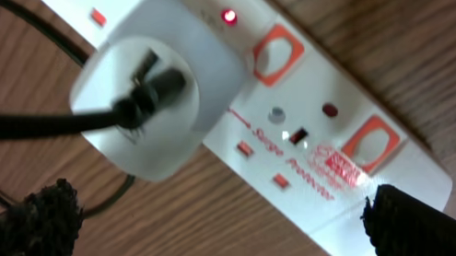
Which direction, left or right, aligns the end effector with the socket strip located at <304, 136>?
right
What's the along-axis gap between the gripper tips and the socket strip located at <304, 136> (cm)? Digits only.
3.4
